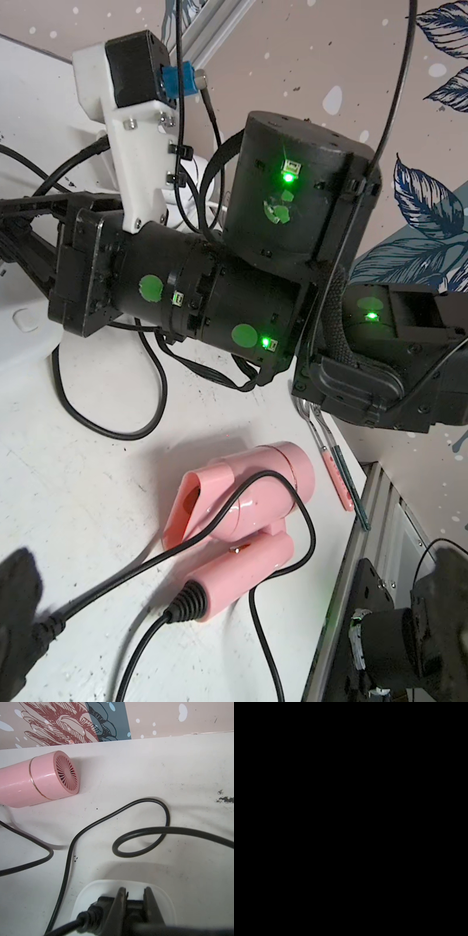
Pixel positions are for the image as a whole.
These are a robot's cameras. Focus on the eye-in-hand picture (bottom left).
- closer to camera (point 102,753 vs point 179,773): point 179,773
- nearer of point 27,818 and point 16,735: point 27,818
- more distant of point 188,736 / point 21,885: point 188,736
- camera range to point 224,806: 16.0 cm
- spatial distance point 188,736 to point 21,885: 35.6 cm
